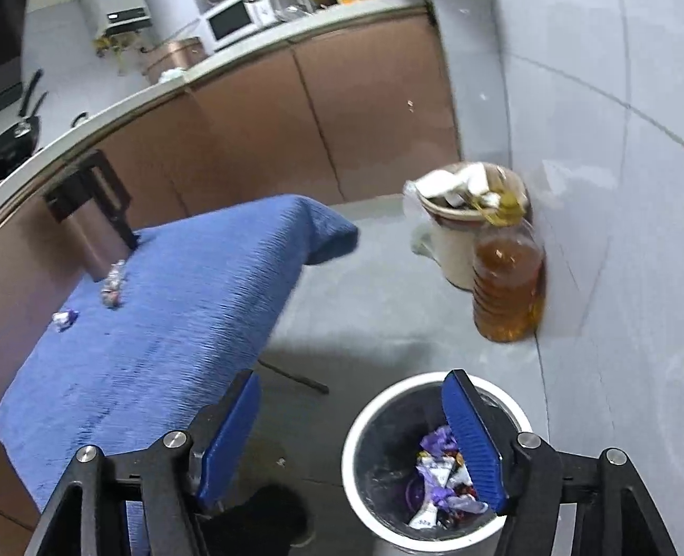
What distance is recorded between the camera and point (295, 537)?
498 mm

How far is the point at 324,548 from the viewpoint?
0.478 meters

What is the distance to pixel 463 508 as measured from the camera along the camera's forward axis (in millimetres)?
377

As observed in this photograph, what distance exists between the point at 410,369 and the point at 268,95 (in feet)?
3.261

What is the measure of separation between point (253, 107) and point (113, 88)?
3.062ft

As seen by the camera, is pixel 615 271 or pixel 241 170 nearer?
pixel 615 271

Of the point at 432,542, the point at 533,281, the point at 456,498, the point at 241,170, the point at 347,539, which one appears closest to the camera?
the point at 432,542

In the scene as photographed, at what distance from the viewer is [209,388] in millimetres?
296

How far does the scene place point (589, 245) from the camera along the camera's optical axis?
0.351 metres

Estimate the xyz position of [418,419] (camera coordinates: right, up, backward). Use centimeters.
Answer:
(12.1, -22.3, -47.3)

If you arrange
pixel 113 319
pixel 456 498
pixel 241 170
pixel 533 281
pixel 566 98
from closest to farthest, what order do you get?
pixel 566 98
pixel 456 498
pixel 113 319
pixel 533 281
pixel 241 170

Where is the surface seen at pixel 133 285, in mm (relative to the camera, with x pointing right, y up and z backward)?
(-367, -10, -488)

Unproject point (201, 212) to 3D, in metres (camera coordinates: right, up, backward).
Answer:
(-0.524, 0.246, -1.118)

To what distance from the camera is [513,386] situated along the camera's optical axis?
0.630 m

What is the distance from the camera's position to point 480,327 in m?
0.742

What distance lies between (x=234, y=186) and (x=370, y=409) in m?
1.161

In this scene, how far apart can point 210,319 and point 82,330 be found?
0.340 meters

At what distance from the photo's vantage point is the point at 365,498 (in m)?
0.347

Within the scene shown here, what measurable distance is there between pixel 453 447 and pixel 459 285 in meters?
0.520

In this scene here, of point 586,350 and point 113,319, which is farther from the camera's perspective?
point 113,319

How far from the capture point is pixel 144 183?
2.848 ft

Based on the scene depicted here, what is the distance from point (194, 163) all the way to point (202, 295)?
913mm
